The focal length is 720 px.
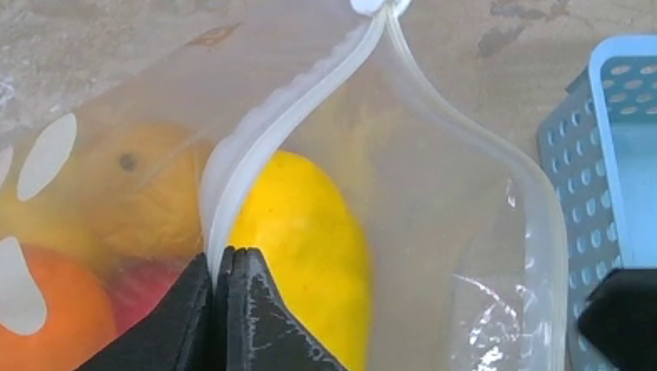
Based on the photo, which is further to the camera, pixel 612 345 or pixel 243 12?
pixel 243 12

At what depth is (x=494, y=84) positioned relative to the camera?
41.9cm

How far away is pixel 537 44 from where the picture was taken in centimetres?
42.9

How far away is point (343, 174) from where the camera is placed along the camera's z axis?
0.262 meters

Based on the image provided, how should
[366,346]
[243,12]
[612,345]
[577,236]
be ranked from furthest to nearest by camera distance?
[243,12] → [577,236] → [366,346] → [612,345]

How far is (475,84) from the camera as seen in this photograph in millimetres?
418

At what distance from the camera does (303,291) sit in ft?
0.822

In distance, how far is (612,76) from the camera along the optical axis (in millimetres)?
355

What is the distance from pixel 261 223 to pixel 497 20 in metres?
0.242

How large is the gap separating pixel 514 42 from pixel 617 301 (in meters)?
0.339

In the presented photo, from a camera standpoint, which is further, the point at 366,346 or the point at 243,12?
the point at 243,12

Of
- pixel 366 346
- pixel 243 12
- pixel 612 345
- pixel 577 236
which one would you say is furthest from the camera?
pixel 243 12

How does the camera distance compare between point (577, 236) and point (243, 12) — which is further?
point (243, 12)

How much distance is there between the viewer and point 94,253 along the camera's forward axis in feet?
0.891

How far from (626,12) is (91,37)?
0.318 m

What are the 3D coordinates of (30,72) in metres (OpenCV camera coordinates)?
(-0.164, -0.062, 0.380)

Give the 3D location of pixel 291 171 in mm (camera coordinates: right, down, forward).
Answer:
(-14, -5, 261)

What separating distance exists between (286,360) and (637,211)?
363mm

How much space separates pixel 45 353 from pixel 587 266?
251mm

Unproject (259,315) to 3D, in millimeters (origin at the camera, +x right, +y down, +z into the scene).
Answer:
(-10, 19, 105)

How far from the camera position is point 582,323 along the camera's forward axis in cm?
11.6

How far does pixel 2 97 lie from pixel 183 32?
0.105m

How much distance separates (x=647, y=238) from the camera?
40.4 centimetres
